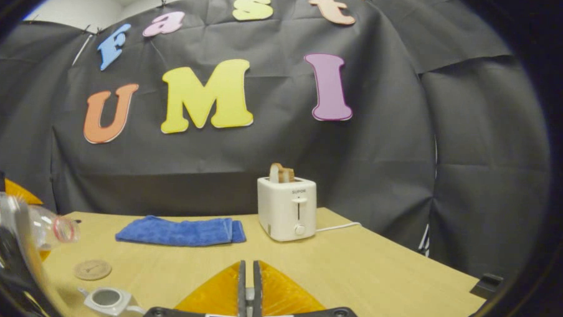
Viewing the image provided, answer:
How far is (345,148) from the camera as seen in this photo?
0.739 metres

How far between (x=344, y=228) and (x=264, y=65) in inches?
27.61

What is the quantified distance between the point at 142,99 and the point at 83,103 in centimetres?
37.2

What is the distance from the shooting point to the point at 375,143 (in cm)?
72.4

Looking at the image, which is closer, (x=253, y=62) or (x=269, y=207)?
(x=269, y=207)

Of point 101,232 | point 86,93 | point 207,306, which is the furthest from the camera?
point 86,93

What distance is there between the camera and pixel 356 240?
467mm

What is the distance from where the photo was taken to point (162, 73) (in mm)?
707

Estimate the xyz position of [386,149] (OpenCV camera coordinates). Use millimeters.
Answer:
(403, -54, 717)

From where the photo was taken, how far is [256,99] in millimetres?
719

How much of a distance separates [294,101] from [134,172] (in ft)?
2.236

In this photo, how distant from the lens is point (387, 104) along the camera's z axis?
712mm

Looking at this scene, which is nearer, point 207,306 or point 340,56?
point 207,306

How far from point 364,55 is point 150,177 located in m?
1.032

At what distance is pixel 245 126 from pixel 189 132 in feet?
0.701

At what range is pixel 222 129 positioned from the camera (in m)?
0.714

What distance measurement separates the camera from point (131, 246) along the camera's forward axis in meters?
0.375

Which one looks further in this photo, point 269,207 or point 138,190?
point 138,190

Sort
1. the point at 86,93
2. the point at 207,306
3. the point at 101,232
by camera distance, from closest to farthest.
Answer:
the point at 207,306 < the point at 101,232 < the point at 86,93

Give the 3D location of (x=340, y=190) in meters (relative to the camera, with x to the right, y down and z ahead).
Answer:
(0.226, 0.129, 0.743)

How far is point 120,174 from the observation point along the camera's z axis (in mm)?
643

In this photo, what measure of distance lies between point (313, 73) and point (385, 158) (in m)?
0.443

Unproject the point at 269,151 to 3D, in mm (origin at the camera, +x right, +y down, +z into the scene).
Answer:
(-41, -28, 718)
